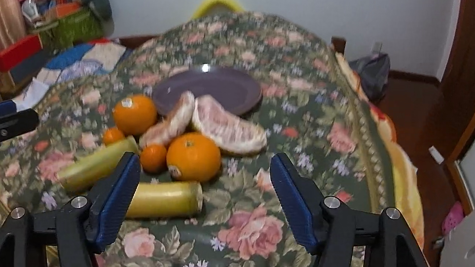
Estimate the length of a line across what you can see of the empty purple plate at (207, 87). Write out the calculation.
Real span: about 19.7 cm
Edge pixels: (152, 89), (261, 90)
Span in the image = sqrt((261 - 152)^2 + (90 - 89)^2) = 109 px
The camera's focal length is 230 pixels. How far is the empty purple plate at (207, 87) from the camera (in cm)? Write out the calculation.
Distance = focal length * real span / span in the image = 230 * 19.7 / 109 = 41.6 cm
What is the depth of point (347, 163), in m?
0.267
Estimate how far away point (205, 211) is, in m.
0.218
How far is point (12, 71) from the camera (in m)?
0.829
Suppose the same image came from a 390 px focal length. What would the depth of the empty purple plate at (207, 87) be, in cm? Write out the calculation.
Distance = focal length * real span / span in the image = 390 * 19.7 / 109 = 70.5 cm
